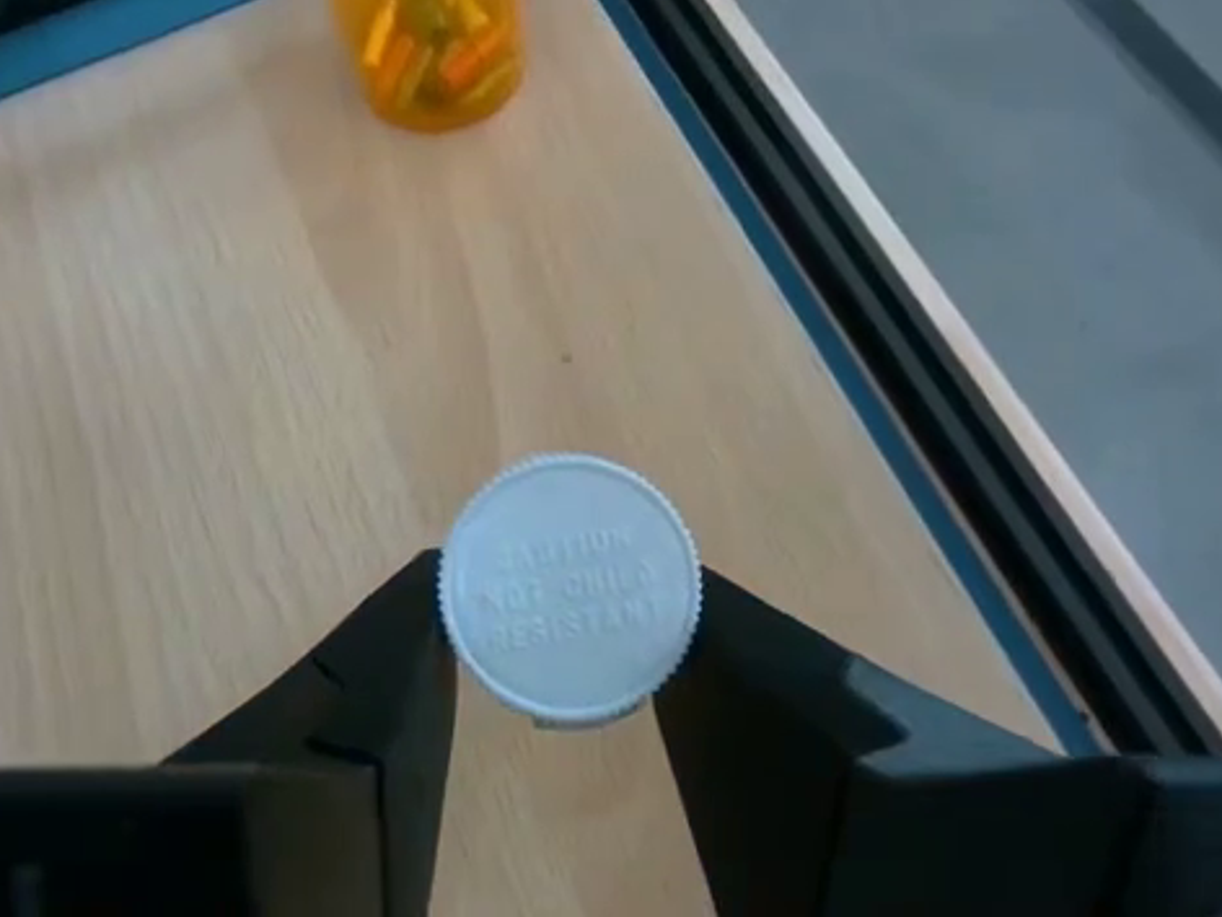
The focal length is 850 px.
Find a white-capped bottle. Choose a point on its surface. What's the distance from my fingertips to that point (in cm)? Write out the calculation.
Where the fingertips would meet: pixel (572, 599), depth ≈ 10.9 cm
White-capped bottle: pixel (568, 584), depth ≈ 8.2 cm
Forward = object depth − fingertip depth = 8.2 − 10.9 = -2.7 cm
Right of the fingertips ≈ -0.3 cm
Down from the fingertips ≈ -0.6 cm
Total distance = √(forward² + right² + down²) = √((-2.7)² + (-0.3)² + (-0.6)²) = 2.8 cm
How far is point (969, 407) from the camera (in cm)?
27.5
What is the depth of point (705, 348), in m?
0.160
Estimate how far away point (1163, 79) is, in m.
1.262
